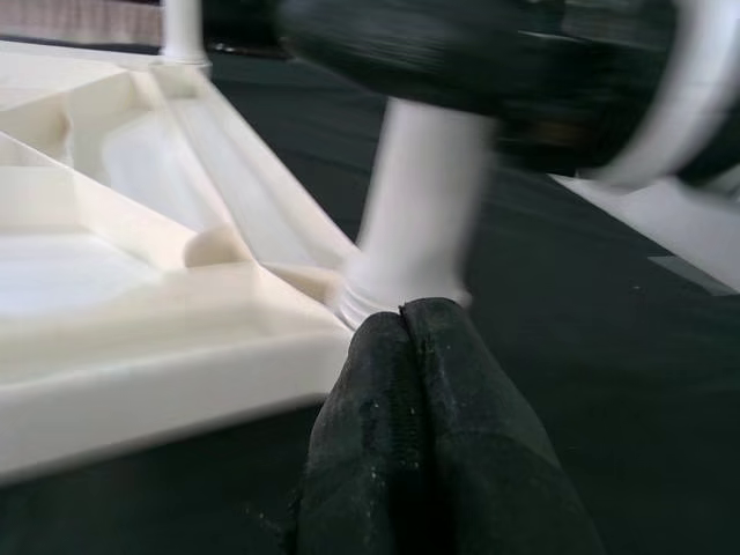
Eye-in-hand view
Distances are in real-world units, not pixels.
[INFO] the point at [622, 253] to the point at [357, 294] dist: 30 cm.
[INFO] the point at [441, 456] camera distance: 6 cm.
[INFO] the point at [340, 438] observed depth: 6 cm.
